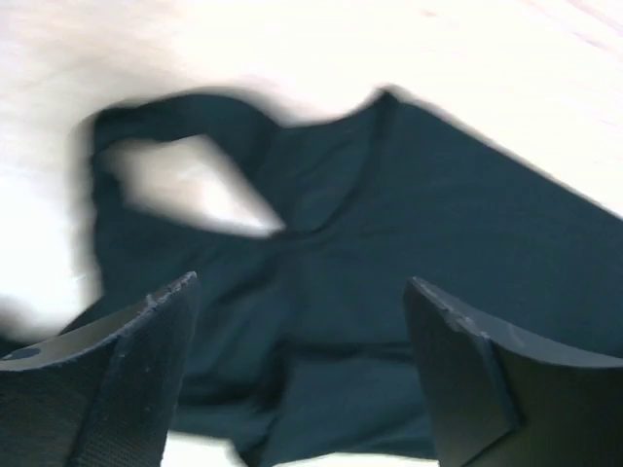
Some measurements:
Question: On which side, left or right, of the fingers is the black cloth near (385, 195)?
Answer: For the black cloth near (385, 195), it's right.

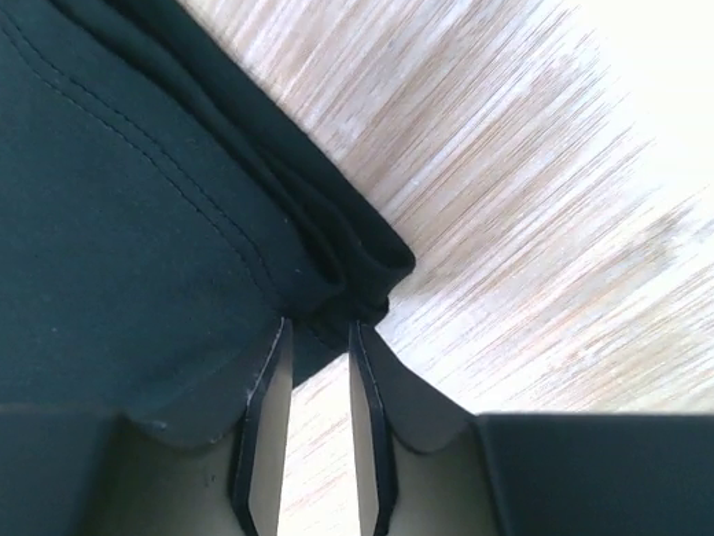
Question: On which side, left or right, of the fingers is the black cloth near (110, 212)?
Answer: For the black cloth near (110, 212), it's left.

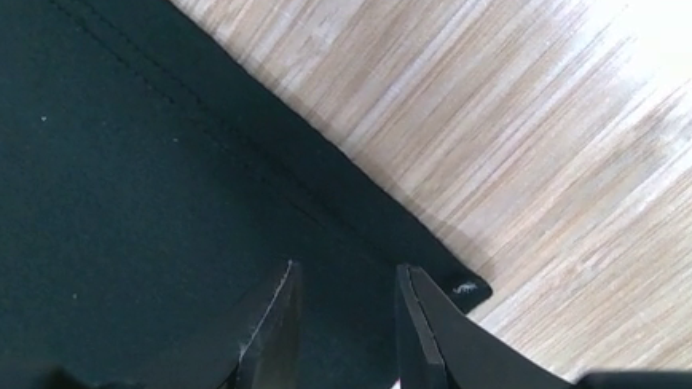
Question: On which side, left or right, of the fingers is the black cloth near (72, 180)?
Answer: For the black cloth near (72, 180), it's left.

